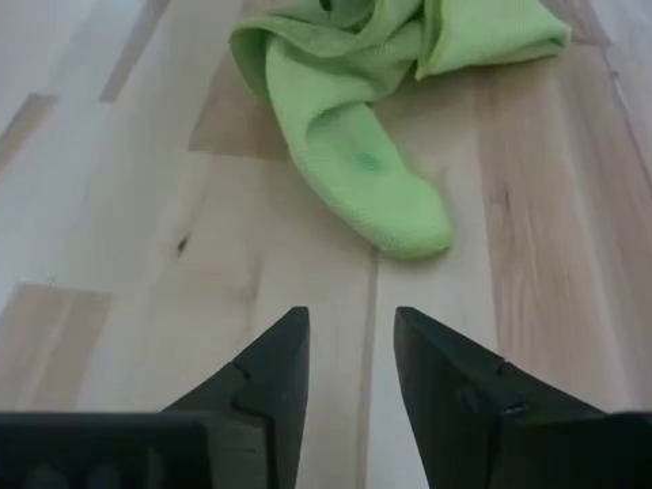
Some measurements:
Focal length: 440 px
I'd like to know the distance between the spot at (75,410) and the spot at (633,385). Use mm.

185

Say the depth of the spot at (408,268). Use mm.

172

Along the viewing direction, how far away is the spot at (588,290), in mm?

171

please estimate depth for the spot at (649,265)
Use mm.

179

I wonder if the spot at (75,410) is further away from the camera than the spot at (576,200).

no

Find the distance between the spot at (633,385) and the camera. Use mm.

153

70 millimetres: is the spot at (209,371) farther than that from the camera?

yes

